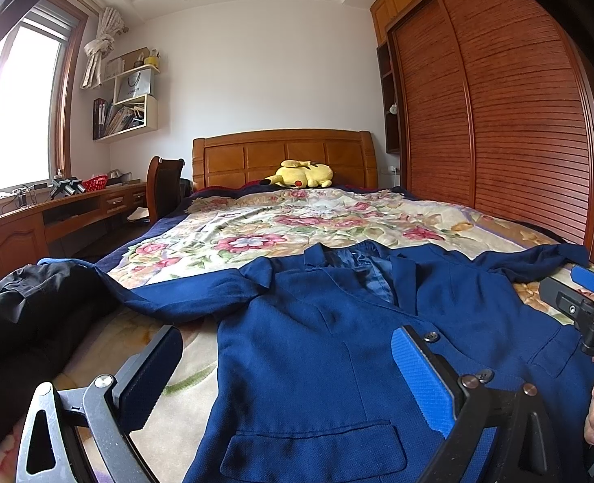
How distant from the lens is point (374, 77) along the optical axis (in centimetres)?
181.7

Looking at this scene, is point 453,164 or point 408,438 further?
point 453,164

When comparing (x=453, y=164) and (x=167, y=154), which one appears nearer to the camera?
(x=453, y=164)

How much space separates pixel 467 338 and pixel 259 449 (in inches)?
10.10

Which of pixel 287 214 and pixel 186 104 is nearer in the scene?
pixel 287 214

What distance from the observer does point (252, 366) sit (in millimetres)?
226

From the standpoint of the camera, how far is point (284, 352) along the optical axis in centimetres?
24.3

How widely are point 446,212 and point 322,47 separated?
1834 millimetres

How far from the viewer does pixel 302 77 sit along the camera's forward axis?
1.767 metres

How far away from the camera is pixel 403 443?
122mm

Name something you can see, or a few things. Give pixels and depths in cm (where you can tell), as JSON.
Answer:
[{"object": "floral bedspread", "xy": [292, 225]}, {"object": "wooden headboard", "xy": [284, 156], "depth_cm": 183.2}, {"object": "flap pocket", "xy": [313, 449], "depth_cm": 13.3}, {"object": "dark blue blazer", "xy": [316, 351], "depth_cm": 24.2}, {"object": "desk", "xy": [49, 217]}, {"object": "yellow plush toy", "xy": [301, 175], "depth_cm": 165.1}]

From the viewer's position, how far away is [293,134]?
182.7 centimetres

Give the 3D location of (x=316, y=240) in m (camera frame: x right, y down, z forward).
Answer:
(0.055, -0.003, 0.702)

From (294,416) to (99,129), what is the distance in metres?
2.296

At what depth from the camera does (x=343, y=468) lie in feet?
0.371

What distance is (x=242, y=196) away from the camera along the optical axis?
1601mm

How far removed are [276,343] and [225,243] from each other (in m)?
0.496

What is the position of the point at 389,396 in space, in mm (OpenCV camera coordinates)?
(80, 129, 172)
